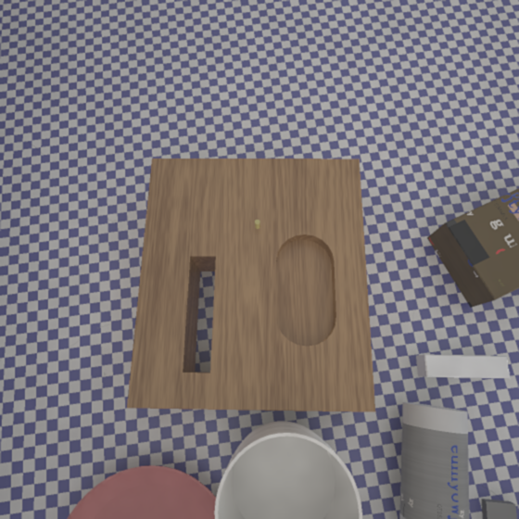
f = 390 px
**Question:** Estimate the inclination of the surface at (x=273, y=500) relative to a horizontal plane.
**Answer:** 0 deg

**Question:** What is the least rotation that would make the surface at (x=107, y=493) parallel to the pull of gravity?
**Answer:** 61 deg

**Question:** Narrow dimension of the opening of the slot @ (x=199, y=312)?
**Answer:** 2.1 centimetres

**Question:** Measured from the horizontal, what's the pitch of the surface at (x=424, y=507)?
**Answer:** 36 deg

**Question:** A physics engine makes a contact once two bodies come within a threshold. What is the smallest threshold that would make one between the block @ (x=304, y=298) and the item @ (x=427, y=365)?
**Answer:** 5.1 centimetres

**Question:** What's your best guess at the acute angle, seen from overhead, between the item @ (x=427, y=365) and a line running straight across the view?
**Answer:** 1 deg

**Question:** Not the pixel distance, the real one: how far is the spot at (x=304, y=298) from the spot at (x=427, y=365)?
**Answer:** 11.3 centimetres

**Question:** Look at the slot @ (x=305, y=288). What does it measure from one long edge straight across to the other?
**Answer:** 4.6 centimetres

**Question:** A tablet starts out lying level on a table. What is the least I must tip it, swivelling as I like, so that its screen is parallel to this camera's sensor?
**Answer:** 16 deg

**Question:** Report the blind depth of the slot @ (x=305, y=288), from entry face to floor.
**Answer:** 1.3 centimetres

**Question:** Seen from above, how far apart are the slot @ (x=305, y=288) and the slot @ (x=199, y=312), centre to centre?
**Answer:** 8.4 centimetres

